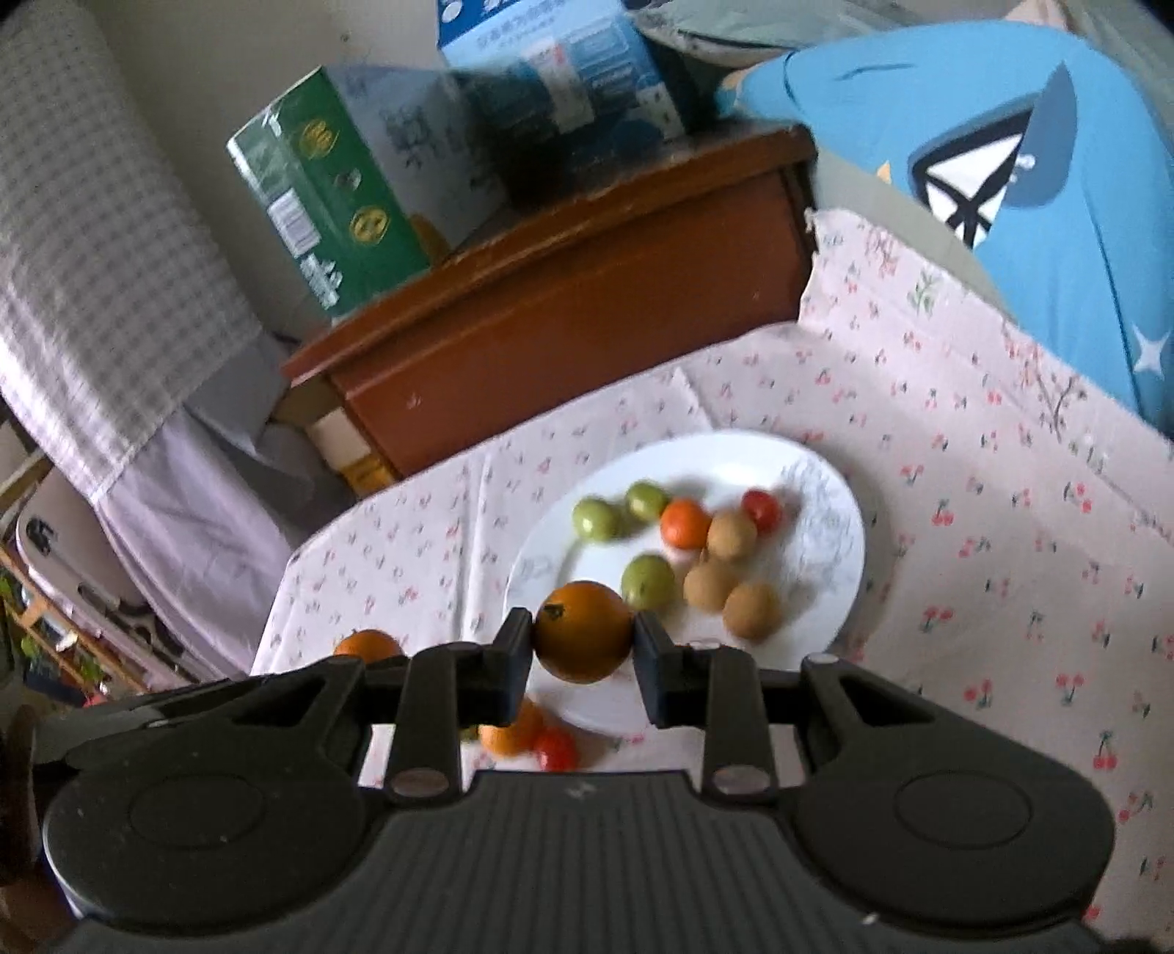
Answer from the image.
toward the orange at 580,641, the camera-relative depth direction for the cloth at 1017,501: closer
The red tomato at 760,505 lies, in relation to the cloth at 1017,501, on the left side of it in the image.
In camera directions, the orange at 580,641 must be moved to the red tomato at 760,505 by 95 mm right, 31 mm up and 143 mm forward.
